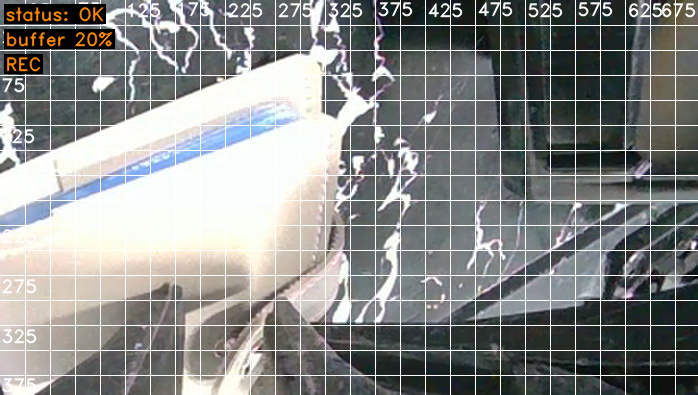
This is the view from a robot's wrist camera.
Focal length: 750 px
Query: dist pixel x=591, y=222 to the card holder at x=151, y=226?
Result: roughly 23.4 centimetres
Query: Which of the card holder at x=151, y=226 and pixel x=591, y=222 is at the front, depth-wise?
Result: the card holder at x=151, y=226
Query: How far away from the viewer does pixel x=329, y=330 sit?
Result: roughly 17.0 centimetres
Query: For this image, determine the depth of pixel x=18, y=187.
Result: roughly 12.2 centimetres
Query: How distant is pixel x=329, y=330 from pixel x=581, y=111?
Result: roughly 7.2 centimetres
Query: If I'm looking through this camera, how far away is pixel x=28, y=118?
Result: roughly 11.9 centimetres
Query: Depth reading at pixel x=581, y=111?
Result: roughly 17.0 centimetres
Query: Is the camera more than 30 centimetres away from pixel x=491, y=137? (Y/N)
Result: N
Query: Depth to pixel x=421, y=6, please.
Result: roughly 17.5 centimetres
